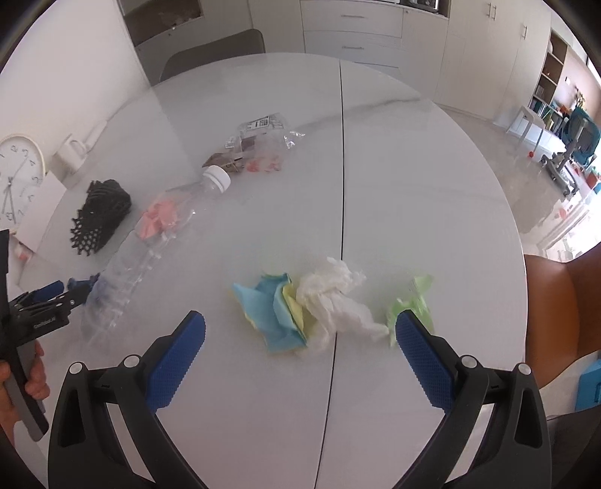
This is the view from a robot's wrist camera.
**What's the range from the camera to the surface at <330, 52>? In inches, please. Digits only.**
55.3

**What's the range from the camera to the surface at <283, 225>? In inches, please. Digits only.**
9.1

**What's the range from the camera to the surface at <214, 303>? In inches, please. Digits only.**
7.9

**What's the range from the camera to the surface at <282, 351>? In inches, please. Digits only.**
6.9

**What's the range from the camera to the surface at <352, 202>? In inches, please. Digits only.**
9.4

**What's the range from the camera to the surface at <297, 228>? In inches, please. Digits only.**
9.0

